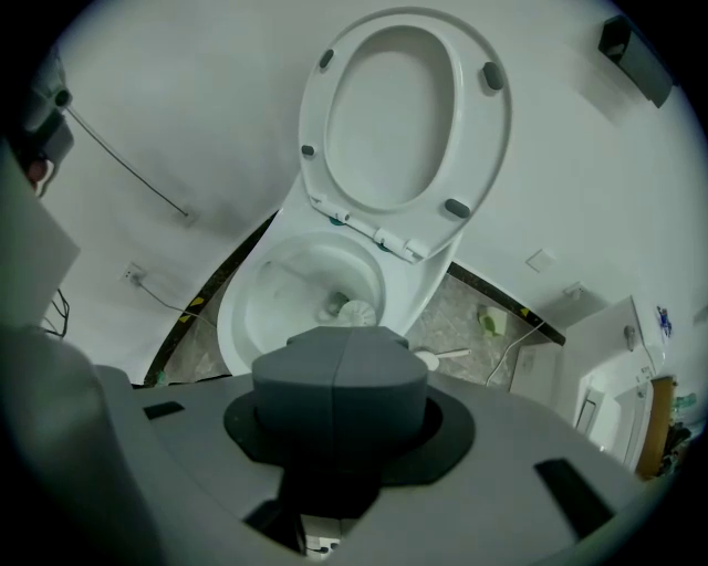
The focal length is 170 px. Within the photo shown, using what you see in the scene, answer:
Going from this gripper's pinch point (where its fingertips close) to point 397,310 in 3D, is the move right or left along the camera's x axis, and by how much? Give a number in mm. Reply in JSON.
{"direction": "right", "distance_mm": 90}

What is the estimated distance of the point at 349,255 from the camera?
1.452 ft

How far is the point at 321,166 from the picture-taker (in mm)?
319

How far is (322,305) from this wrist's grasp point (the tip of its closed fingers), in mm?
453

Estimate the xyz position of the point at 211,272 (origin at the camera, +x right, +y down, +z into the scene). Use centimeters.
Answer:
(-73.4, -4.5, 71.1)

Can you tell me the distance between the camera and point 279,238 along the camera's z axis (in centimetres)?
39.4

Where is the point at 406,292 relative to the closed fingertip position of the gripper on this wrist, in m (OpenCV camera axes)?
(0.111, -0.031, 0.214)

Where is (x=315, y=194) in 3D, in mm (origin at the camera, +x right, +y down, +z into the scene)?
(-93, -215, 378)

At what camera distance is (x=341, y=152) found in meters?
0.283

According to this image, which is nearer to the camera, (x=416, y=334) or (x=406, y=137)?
(x=406, y=137)

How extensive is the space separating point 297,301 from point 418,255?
35.5cm

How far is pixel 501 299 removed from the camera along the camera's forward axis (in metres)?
0.688

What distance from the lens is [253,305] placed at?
1.215ft

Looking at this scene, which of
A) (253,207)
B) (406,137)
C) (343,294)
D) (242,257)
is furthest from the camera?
(242,257)

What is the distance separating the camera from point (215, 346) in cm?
64.8

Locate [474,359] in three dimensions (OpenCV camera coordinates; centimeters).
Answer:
(54.2, 35.5, 61.6)

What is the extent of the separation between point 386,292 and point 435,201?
18.5 cm

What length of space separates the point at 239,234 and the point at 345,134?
30.69 inches

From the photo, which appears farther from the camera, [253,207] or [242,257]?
[242,257]

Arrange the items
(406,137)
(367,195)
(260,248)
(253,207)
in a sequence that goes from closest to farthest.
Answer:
(406,137), (367,195), (260,248), (253,207)

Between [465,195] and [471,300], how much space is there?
733 millimetres

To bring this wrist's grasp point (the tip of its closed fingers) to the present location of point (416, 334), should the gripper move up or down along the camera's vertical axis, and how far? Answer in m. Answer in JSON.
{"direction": "down", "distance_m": 0.176}

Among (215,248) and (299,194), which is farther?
(215,248)

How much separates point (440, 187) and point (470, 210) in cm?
5.5

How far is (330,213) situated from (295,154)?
753 millimetres

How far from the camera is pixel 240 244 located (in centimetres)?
80.1

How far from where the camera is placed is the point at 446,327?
68.4 centimetres
